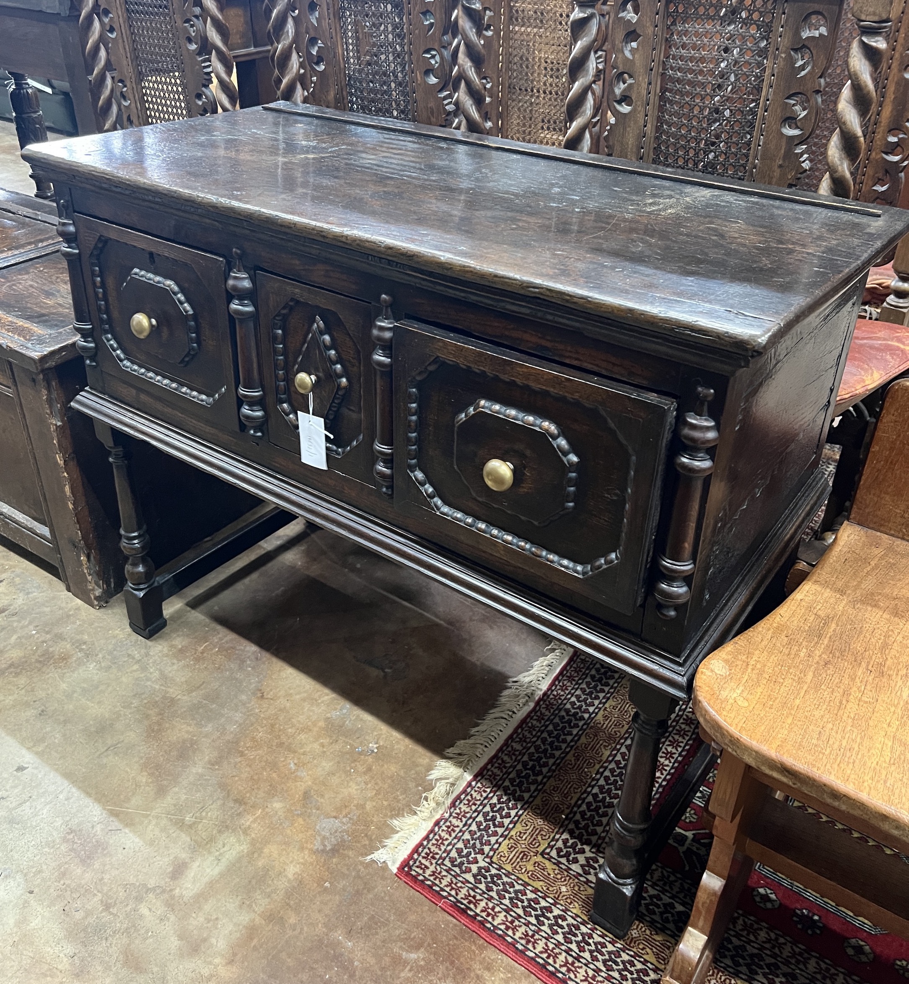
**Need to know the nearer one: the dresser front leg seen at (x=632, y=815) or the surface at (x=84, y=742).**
the dresser front leg seen at (x=632, y=815)

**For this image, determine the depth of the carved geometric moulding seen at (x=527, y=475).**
1.83 m

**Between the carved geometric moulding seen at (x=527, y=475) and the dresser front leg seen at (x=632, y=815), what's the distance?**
0.53 m

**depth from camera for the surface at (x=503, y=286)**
1.74 m

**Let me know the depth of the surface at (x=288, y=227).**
1.91 m

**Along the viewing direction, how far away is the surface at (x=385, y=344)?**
1.90 m

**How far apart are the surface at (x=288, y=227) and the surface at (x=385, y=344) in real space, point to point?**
0.21 m

